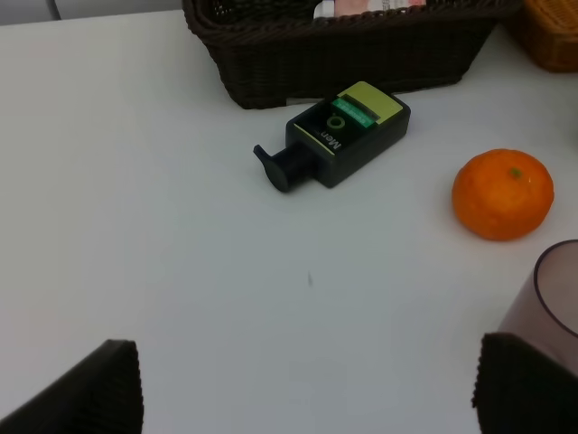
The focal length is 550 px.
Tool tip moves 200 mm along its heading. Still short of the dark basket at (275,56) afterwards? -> yep
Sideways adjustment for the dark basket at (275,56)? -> 0.6 in left
